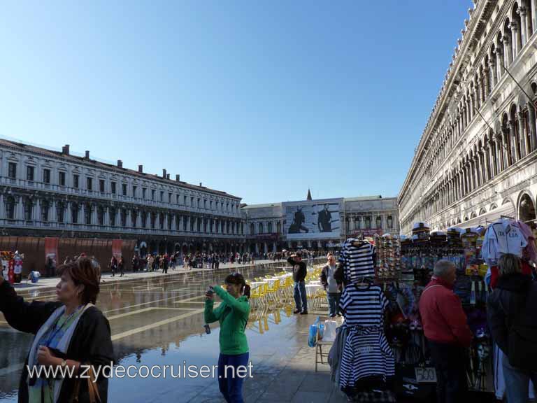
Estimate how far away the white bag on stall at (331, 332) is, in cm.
630.7
